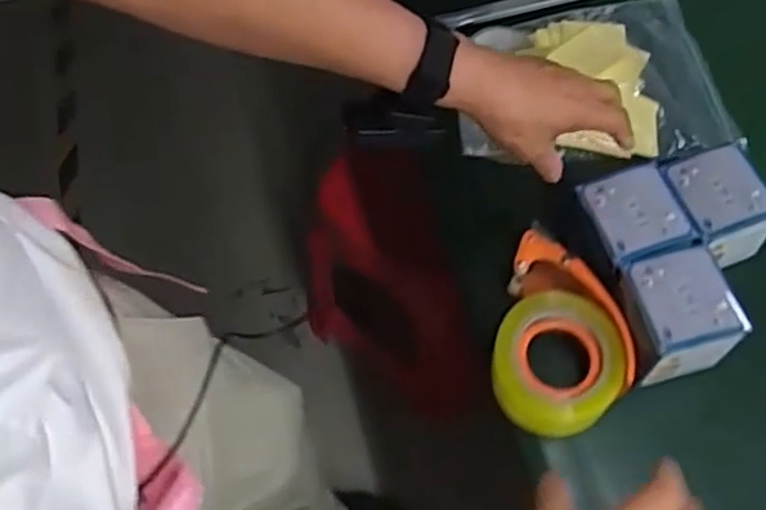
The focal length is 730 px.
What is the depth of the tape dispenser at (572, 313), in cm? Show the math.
Endpoints: (540, 229), (540, 437)
Physical span ≈ 17.9 cm
Span in the image = 437 − 229 = 208 px
Distance from the camera = focal length × physical span / span in the image = 730 × 17.9 / 208 = 62.8 cm
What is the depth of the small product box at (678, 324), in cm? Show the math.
Endpoints: (639, 356), (750, 323)
Physical span ≈ 9.9 cm
Span in the image = √((750 − 639)² + (356 − 323)²) = 116 px
Distance from the camera = focal length × physical span / span in the image = 730 × 9.9 / 116 = 62.3 cm
